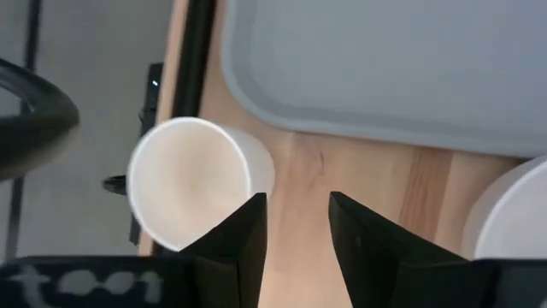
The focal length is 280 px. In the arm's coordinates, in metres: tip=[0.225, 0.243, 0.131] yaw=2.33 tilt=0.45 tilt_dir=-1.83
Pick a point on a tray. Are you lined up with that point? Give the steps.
Tray: pixel (419, 72)
Spot straight below the gripper: (326, 183)
Error right in the image ~ 0.073 m
Error up in the image ~ 0.088 m
Image right, in the arm's axes = (cos(yaw), sin(yaw)) = (cos(2.33), sin(2.33)) = (-0.688, 0.725)
Image up, in the arm's axes = (-sin(yaw), cos(yaw)) = (-0.725, -0.688)
Move = error right * image right + error up * image up = 0.073 * (-0.688, 0.725) + 0.088 * (-0.725, -0.688) = (-0.114, -0.008) m
New position = tip + move = (0.225, 0.243) + (-0.114, -0.008) = (0.111, 0.235) m
Distance to move = sqrt((-0.114)**2 + (-0.008)**2) = 0.114 m
Lined up (within 0.02 m)? 0.114 >= 0.02, so no
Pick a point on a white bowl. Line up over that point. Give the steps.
White bowl: pixel (506, 223)
Spot straight below the gripper: (326, 183)
Error right in the image ~ 0.135 m
Error up in the image ~ -0.030 m
Image right, in the arm's axes = (cos(yaw), sin(yaw)) = (cos(2.33), sin(2.33)) = (-0.688, 0.725)
Image up, in the arm's axes = (-sin(yaw), cos(yaw)) = (-0.725, -0.688)
Move = error right * image right + error up * image up = 0.135 * (-0.688, 0.725) + (-0.030) * (-0.725, -0.688) = (-0.071, 0.119) m
New position = tip + move = (0.225, 0.243) + (-0.071, 0.119) = (0.154, 0.362) m
Distance to move = sqrt((-0.071)**2 + 0.119**2) = 0.139 m
Lined up already (within 0.02 m)? 0.139 >= 0.02, so no
